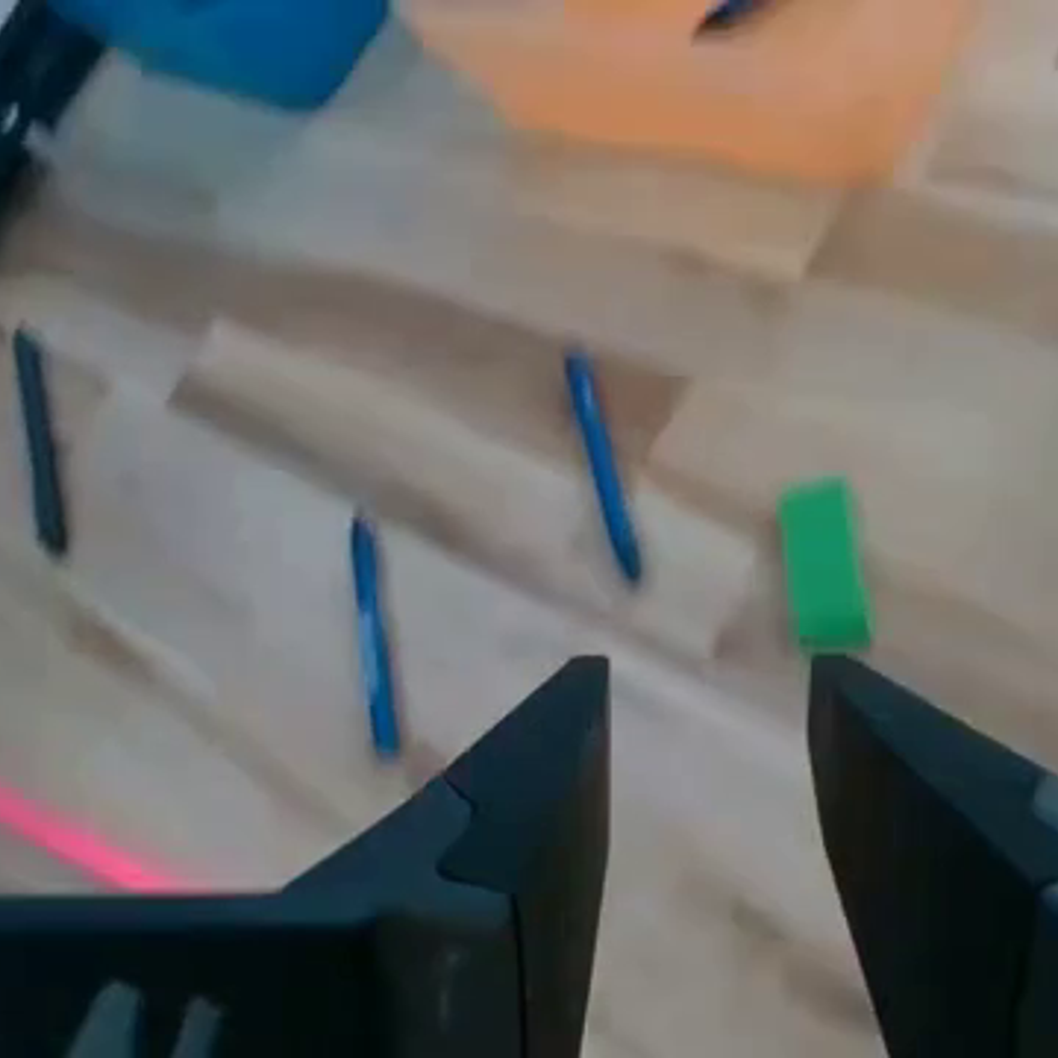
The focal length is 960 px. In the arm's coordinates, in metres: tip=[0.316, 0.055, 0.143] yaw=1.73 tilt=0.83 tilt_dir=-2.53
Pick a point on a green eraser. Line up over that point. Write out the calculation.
Green eraser: at (824, 565)
Going straight down, the gripper lands at: (939, 806)
Offset right in the image ≈ -0.023 m
Offset up in the image ≈ 0.066 m
Image right, in the arm's axes = (cos(yaw), sin(yaw)) = (cos(1.73), sin(1.73)) = (-0.159, 0.987)
Image up, in the arm's axes = (-sin(yaw), cos(yaw)) = (-0.987, -0.159)
Move = offset right × image right + offset up × image up = -0.023 × (-0.159, 0.987) + 0.066 × (-0.987, -0.159) = (-0.061, -0.033) m
Goal = tip + move = (0.316, 0.055) + (-0.061, -0.033) = (0.255, 0.022) m
Length of the move = √((-0.061)² + (-0.033)²) = 0.069 m
Lined up already (within 0.02 m)? 0.069 ≥ 0.02, so no
